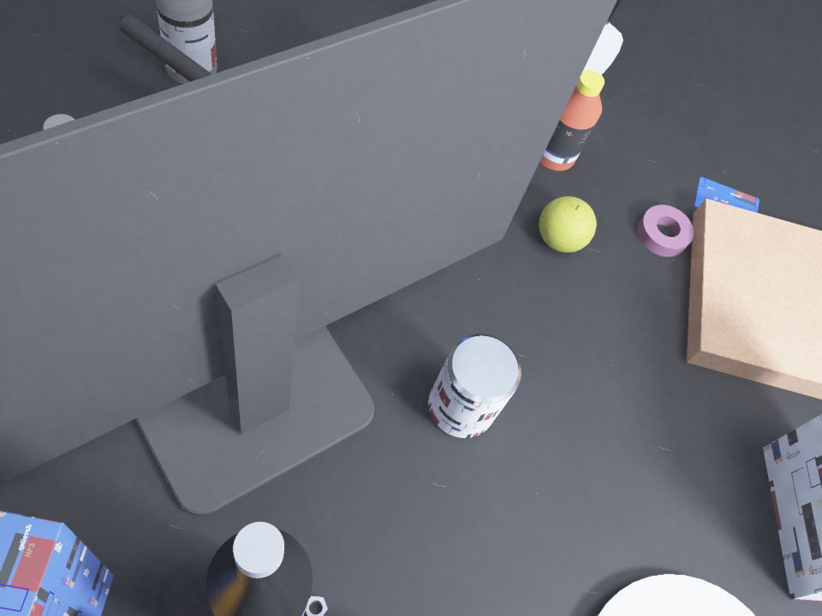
Q1. Which of these two is further from the camera: the can @ x=473, y=385, pixel x=172, y=183?
A1. I think the can @ x=473, y=385.

Q2. In the actual world, the can @ x=473, y=385 is how far from pixel x=229, y=479 in cm?
A2. 25.8 centimetres or so.

Q3. Give the depth of the monitor @ x=243, y=196 relative to the camera. Report lengths in cm.
A3. It's about 50.5 centimetres away.

Q4. what is distance of pixel x=229, y=479 to the camera
Report lengths in cm.
A4. Estimated at 77.7 centimetres.

Q5. What's the camera's distance to the bottle @ x=259, y=574 in cm?
A5. Somewhere near 46.9 centimetres.

Q6. Need depth of pixel x=705, y=194 from the camera. Report lengths in cm.
A6. 106.7 centimetres or so.

Q7. pixel x=603, y=95 further from lens than pixel x=553, y=242
Reply YES or NO.
A7. YES

Q8. Pixel x=658, y=211 or pixel x=229, y=576, which one's closer?
A8. The nearer one is pixel x=229, y=576.

